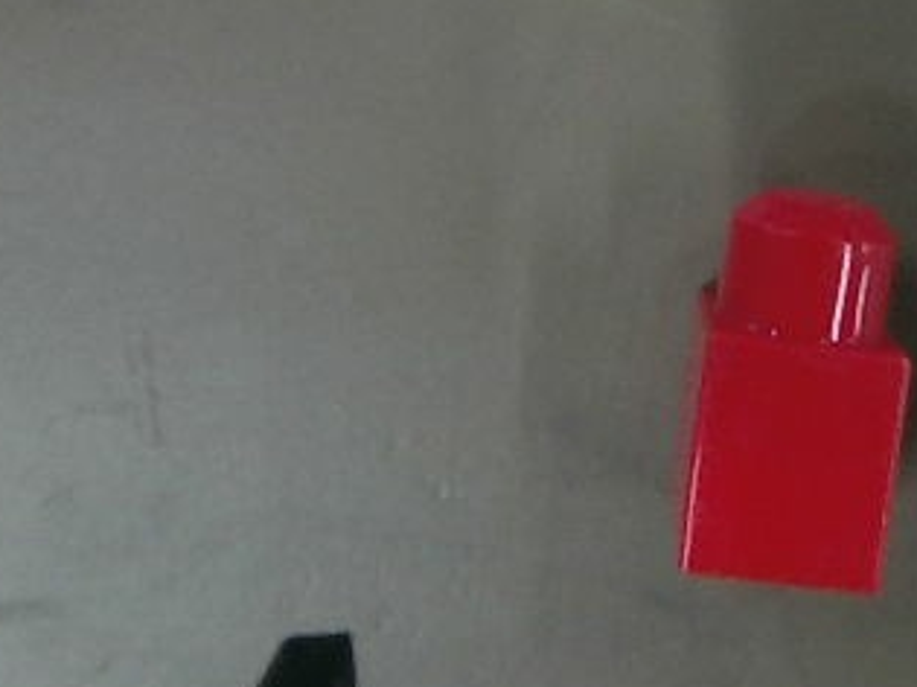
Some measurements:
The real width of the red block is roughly 3.0 cm.
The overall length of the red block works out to 6.1 cm.
